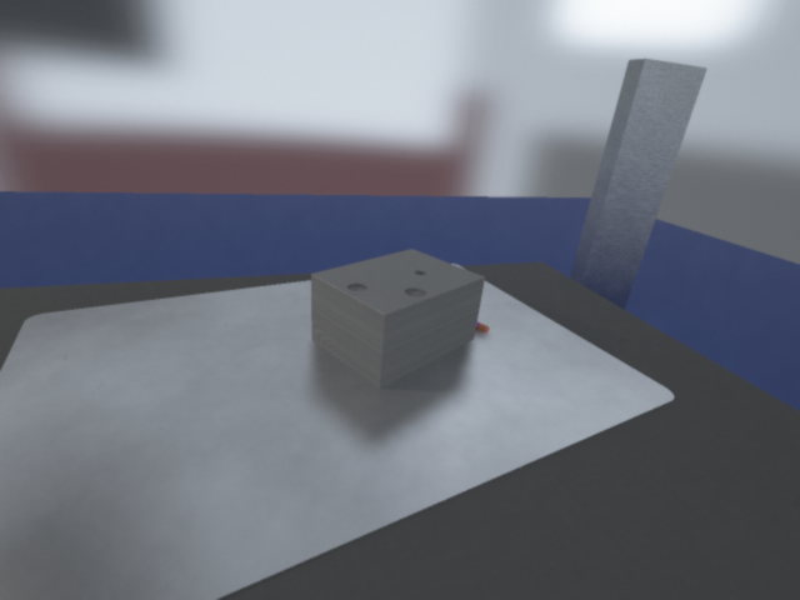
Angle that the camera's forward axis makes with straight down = 65 deg
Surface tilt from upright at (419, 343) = 0 deg
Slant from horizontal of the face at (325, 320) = 90 deg
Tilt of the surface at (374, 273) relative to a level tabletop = 0 deg
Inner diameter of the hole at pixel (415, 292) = 2 cm
